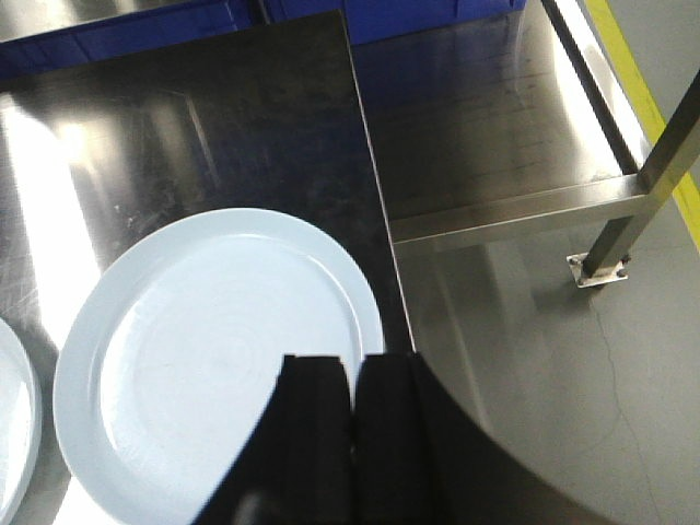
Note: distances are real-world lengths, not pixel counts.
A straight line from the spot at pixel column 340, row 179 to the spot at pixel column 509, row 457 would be 29.5 centimetres long.
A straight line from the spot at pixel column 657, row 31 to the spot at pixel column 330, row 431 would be 177.0 centimetres long.
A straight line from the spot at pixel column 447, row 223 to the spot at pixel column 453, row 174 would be 10.6 centimetres long.
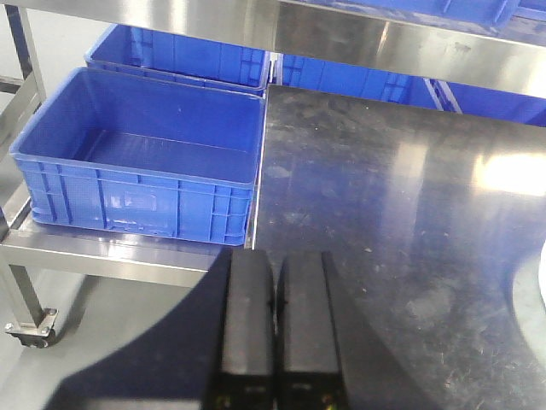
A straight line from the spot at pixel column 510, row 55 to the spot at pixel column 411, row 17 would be 11.7 centimetres long.
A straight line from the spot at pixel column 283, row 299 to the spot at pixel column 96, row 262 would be 75.9 centimetres long.
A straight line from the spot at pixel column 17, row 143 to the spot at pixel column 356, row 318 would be 77.2 centimetres long.
